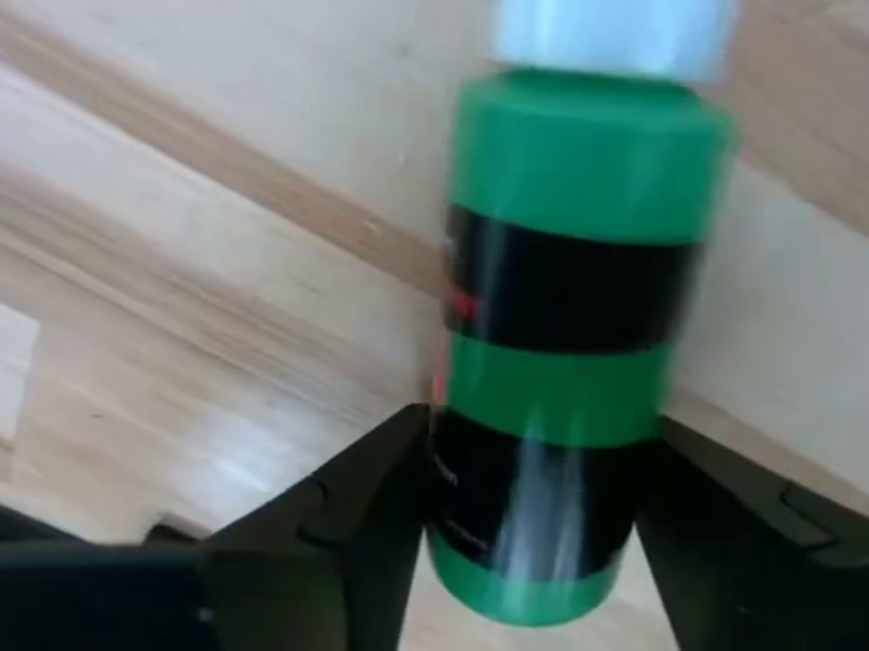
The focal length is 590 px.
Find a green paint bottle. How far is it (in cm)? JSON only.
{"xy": [591, 141], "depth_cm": 6.4}
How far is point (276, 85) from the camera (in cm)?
9.2
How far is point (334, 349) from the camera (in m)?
0.11
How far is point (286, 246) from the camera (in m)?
0.10
